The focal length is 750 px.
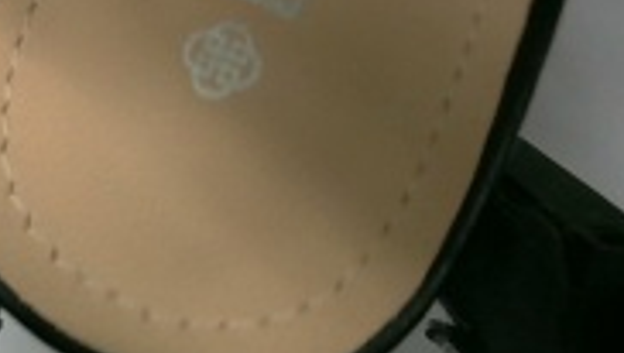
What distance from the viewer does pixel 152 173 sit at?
7.1cm

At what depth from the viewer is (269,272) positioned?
0.072 metres

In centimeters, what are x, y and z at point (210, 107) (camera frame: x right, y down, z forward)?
(-1.0, -0.7, 7.4)

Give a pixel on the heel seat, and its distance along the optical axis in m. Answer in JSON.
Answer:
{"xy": [231, 101], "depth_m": 0.074}

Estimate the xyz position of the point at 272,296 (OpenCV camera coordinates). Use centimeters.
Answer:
(-0.4, 1.1, 7.2)

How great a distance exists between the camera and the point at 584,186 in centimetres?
8.8

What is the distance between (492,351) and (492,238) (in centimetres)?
1.3

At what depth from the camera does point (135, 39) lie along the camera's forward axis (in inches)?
2.88

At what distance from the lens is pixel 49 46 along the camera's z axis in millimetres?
71

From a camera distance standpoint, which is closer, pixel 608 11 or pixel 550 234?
pixel 550 234

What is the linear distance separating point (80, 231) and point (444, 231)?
0.115ft

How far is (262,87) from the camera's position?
0.075 metres

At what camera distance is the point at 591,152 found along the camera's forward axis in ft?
0.457

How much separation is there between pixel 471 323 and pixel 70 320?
0.049 m

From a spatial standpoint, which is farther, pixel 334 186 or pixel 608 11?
pixel 608 11

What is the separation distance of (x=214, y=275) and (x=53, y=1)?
1.26 inches

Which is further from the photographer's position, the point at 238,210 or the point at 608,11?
the point at 608,11

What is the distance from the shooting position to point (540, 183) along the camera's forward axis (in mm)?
87
